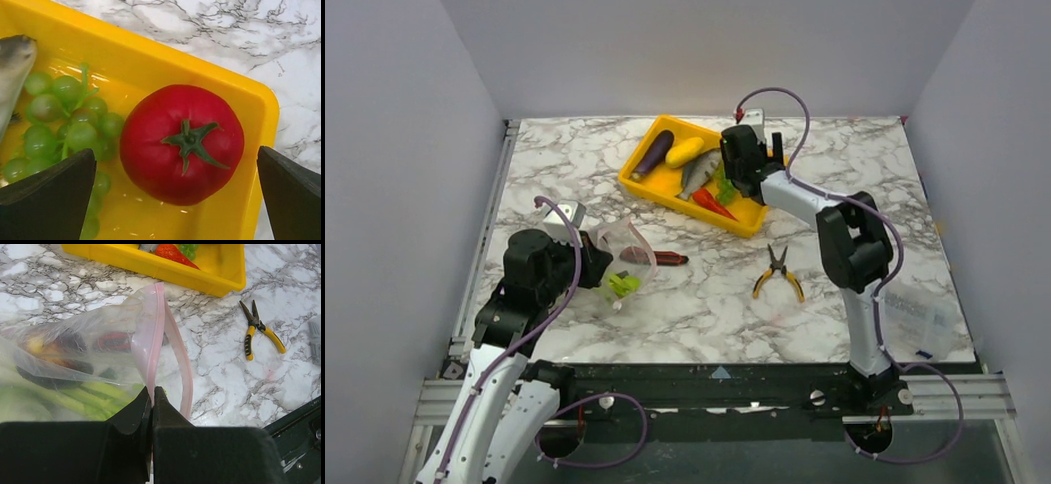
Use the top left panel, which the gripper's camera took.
Q1. sideways move needed to align with the red tomato @ (182,143) in mm?
A1. 4 to the right

Q2. Along the line the hand is pointing, how far ahead of the fingertips does the red tomato @ (182,143) lie in mm? Leave out the unit.
A2. 12

